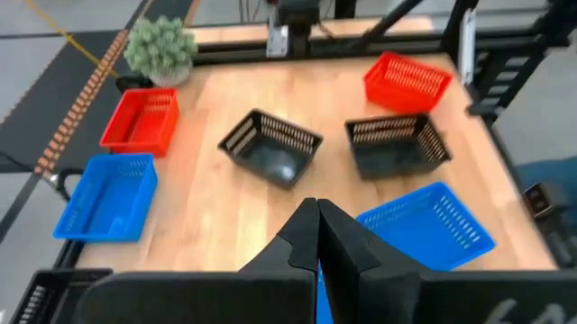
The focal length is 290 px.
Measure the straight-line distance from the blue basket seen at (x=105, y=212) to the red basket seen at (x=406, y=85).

The Euclidean distance from the blue basket seen at (x=105, y=212) to the red basket seen at (x=406, y=85) measures 25.6 in.

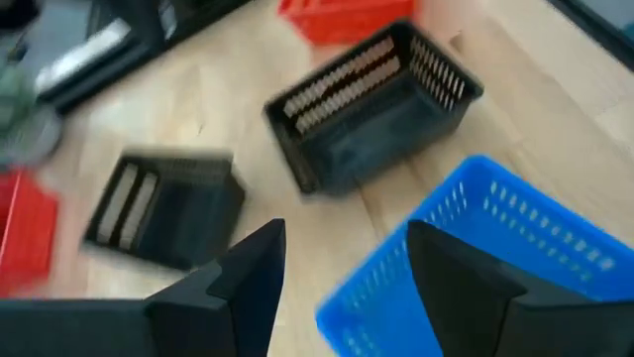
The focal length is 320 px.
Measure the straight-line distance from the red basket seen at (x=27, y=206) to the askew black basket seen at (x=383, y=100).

The Euclidean distance from the red basket seen at (x=27, y=206) to the askew black basket seen at (x=383, y=100) measures 18.0 in.

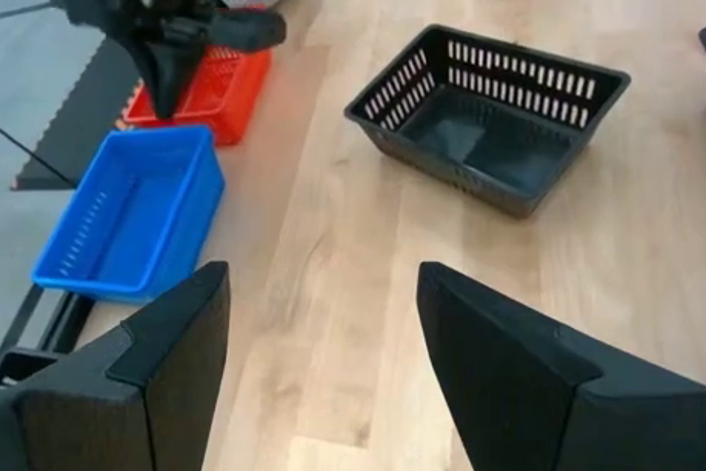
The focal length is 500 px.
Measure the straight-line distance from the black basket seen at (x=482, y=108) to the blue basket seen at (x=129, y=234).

The Euclidean distance from the black basket seen at (x=482, y=108) to the blue basket seen at (x=129, y=234) measures 12.8 in.

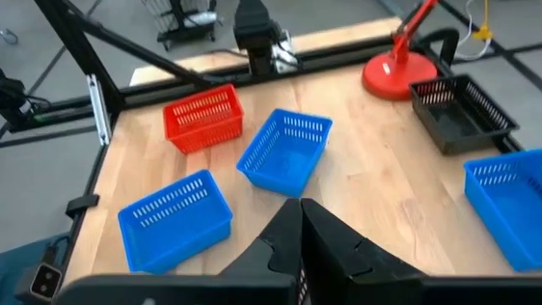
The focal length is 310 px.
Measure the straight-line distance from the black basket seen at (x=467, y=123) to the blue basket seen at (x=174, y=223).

The Euclidean distance from the black basket seen at (x=467, y=123) to the blue basket seen at (x=174, y=223) measures 20.9 in.

